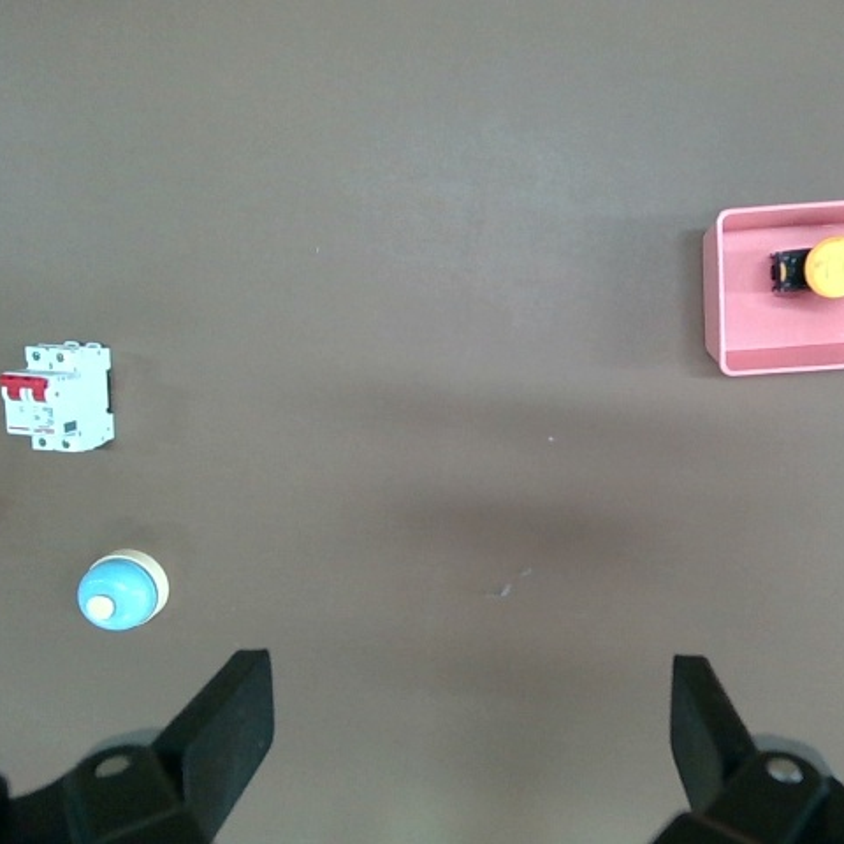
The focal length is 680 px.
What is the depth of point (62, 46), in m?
0.490
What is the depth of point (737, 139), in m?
0.496
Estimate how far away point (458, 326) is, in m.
0.525
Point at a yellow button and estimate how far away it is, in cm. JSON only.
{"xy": [837, 259], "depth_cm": 43.2}
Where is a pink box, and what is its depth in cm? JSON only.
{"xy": [762, 333], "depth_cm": 52.2}
